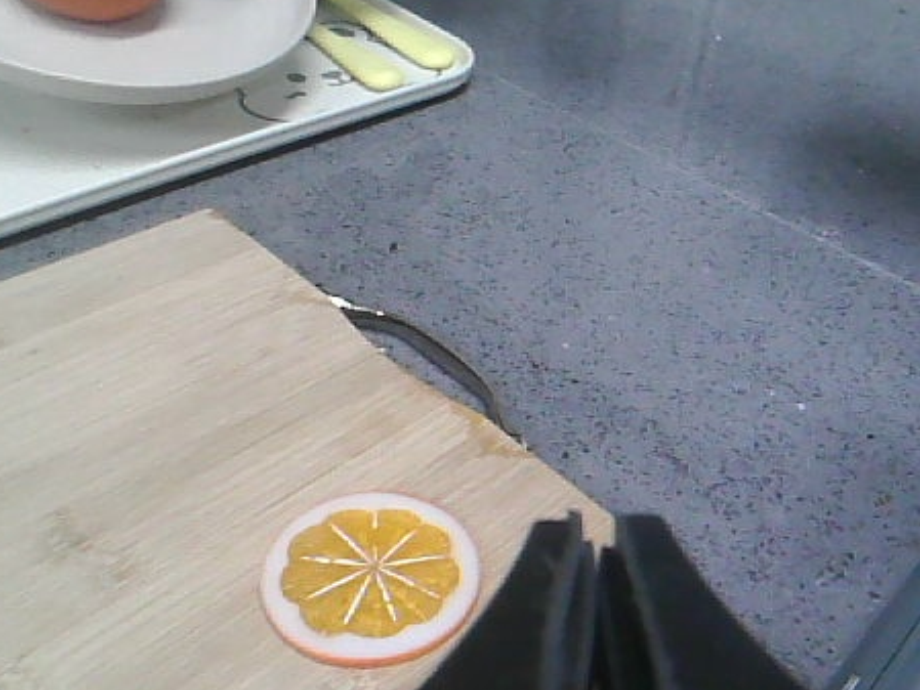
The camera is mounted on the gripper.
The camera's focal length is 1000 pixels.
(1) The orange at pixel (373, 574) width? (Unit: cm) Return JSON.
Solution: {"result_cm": 5.7}
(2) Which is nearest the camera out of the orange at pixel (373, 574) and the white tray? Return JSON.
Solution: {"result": "orange"}
